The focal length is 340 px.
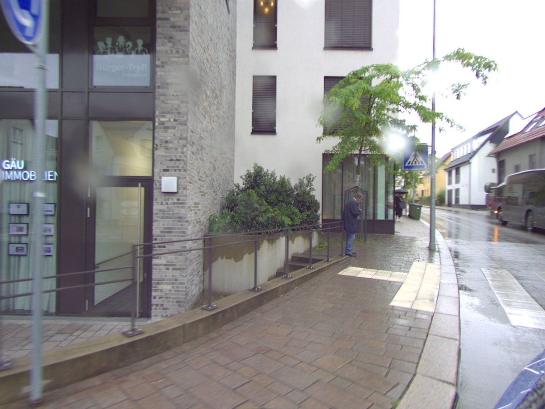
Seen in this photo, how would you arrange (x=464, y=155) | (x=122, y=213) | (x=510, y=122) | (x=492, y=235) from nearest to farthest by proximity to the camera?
(x=122, y=213) → (x=492, y=235) → (x=510, y=122) → (x=464, y=155)

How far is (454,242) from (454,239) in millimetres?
1082

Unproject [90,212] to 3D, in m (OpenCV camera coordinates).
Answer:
(-3.31, 0.14, 6.04)

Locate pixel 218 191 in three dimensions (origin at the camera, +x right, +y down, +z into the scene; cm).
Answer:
(-155, -35, 959)

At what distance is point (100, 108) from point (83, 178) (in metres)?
1.28

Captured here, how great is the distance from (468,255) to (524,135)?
26496 mm

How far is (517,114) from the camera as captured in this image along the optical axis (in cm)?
4076

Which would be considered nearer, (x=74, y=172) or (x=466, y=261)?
(x=74, y=172)

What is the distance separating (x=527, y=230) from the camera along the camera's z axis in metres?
15.9

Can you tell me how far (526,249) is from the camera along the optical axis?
10.6m

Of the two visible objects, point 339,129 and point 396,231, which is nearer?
point 339,129

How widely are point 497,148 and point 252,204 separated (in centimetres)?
3554

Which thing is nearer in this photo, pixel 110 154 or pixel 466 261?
pixel 110 154

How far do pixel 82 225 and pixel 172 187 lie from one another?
1.87 m

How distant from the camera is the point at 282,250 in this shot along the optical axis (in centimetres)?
849

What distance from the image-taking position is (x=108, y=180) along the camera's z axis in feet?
20.1

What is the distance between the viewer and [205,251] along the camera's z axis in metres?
7.61

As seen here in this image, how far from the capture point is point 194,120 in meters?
6.53

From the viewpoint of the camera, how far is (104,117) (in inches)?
240

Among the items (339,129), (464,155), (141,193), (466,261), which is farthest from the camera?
(464,155)

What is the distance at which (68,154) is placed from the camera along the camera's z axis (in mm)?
6132

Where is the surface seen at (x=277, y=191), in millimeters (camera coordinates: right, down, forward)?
(134, -392, 10299)

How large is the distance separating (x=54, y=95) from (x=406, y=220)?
69.8 ft
